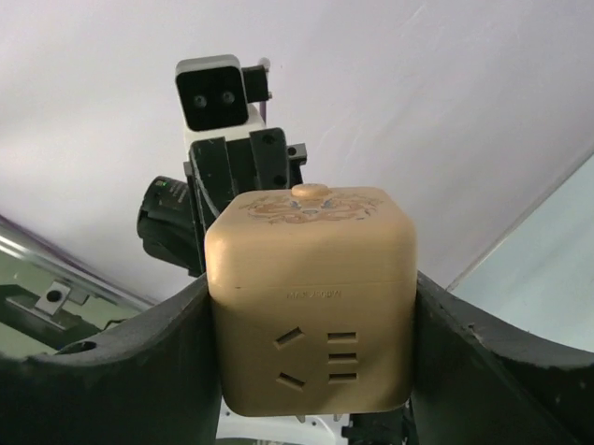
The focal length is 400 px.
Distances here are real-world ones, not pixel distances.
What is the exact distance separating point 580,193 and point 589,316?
200 mm

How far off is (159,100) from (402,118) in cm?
38.4

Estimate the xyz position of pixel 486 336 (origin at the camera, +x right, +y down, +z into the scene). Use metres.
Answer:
(0.038, 0.023, 0.078)

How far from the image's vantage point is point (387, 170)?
2.238 ft

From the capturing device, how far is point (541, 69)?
59.9 cm

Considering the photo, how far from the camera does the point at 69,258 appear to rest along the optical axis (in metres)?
0.769

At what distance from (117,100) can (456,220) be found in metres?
0.603

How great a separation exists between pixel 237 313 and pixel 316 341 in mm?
22

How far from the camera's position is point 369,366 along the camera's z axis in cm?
10.6

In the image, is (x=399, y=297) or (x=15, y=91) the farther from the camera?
(x=15, y=91)

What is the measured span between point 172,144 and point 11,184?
0.294 meters

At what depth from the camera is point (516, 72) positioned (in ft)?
1.980

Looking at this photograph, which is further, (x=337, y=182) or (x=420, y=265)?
(x=420, y=265)

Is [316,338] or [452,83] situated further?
[452,83]

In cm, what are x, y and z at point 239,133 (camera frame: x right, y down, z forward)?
(-3.9, -6.1, 27.7)

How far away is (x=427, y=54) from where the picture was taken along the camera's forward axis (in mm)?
597

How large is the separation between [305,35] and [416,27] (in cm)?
16.4

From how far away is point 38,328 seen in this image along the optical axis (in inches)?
26.41

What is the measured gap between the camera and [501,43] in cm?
58.6

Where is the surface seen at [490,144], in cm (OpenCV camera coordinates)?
(32.4, -13.0, 65.4)

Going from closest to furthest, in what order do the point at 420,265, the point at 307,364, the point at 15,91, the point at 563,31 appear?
the point at 307,364 → the point at 563,31 → the point at 15,91 → the point at 420,265

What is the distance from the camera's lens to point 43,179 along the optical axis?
0.699m

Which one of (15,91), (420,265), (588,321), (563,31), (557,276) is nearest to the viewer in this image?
(588,321)
